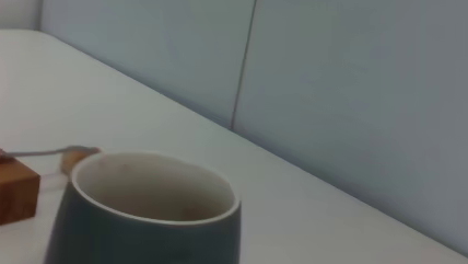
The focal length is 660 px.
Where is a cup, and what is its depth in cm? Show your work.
Location: (145, 232)
Edges: (54, 228), (240, 228)
Span in the image = 240 - 54 = 186 px
Real span ≈ 8.3 cm
Distance = focal length · real span / span in the image = 660 · 8.3 / 186 = 29.5 cm
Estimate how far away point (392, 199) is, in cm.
56.1
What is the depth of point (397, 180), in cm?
55.7
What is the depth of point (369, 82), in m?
0.574
